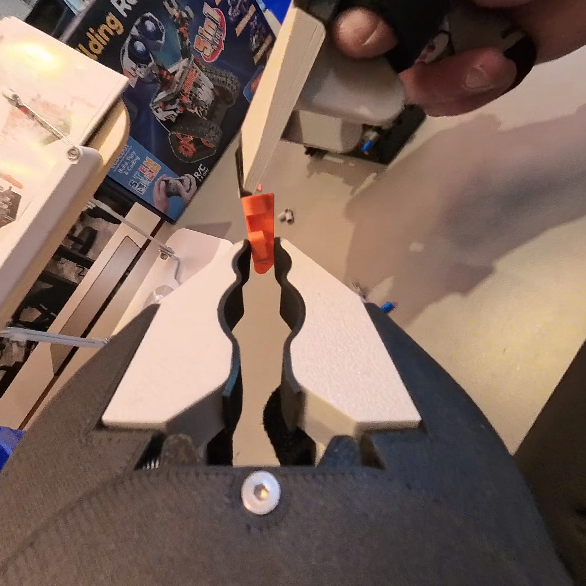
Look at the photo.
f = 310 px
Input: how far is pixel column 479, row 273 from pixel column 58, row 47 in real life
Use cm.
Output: Best guess: 38.8cm.
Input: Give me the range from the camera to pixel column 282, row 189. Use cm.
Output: About 35.3cm from the camera.
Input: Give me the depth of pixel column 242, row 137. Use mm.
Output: About 129mm from the camera.
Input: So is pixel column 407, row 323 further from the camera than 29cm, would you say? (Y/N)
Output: N
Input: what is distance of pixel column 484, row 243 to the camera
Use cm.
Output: About 21.4cm.
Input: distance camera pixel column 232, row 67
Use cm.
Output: Looks like 42.3cm.
